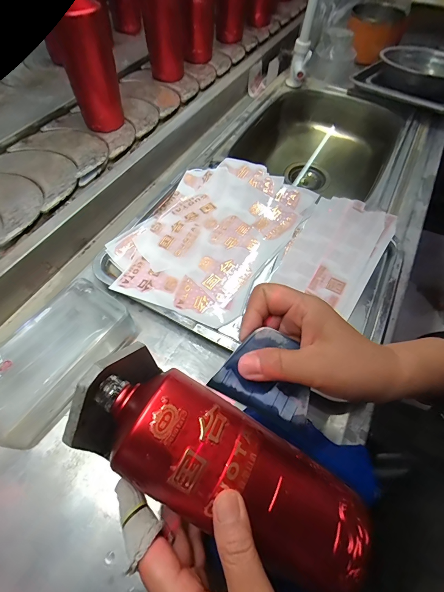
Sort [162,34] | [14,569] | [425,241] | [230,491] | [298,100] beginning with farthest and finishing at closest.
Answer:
[425,241] → [298,100] → [162,34] → [14,569] → [230,491]

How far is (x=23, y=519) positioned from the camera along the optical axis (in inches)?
11.33

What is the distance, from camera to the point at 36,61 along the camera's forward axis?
690mm

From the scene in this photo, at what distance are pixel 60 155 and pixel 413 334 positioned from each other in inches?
48.16

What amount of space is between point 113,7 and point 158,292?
0.85m

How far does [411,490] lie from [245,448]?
7.27 inches

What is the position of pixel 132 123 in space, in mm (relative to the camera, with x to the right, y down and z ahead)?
(-177, -344, 583)

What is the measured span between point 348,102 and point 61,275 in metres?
0.75

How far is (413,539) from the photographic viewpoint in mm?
250

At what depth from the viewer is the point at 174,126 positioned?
58.1 cm

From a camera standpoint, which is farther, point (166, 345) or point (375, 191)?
point (375, 191)

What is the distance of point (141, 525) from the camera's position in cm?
20.2

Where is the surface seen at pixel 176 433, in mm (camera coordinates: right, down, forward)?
(-30, 90, 204)

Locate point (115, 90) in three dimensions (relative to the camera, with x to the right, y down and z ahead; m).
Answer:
(-0.195, -0.376, 0.532)

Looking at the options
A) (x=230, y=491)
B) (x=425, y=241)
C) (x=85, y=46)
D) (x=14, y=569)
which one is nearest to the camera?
(x=230, y=491)

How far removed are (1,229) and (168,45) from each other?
0.52 m

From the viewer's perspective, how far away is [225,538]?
0.604 feet

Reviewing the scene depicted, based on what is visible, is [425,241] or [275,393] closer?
[275,393]

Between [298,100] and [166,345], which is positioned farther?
[298,100]

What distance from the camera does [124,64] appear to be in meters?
0.68

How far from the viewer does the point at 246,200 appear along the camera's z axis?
50.6cm

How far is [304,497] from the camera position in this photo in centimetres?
22.6

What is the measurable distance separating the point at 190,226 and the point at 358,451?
1.189 ft
